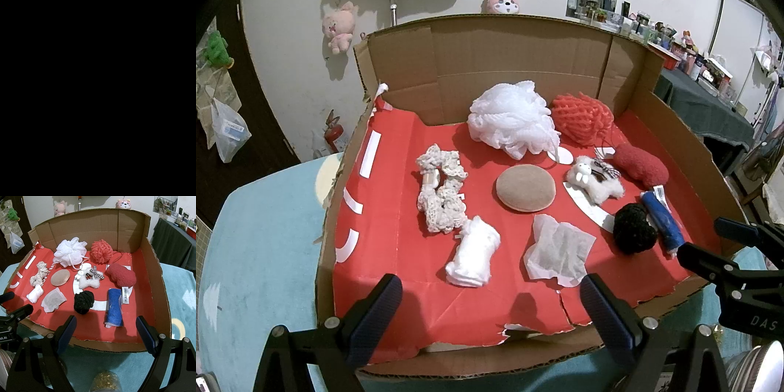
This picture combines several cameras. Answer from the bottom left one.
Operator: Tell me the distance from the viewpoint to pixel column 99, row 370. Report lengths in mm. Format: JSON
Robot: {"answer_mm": 120}
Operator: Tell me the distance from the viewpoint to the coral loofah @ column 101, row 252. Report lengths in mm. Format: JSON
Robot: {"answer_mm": 204}
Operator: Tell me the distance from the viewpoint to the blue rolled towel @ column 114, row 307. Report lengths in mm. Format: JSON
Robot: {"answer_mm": 157}
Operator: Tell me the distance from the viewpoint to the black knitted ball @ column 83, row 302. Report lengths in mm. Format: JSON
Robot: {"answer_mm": 157}
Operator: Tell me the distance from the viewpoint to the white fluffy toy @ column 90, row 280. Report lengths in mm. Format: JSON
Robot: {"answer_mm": 200}
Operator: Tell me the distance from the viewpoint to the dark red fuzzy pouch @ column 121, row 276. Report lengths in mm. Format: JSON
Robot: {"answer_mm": 180}
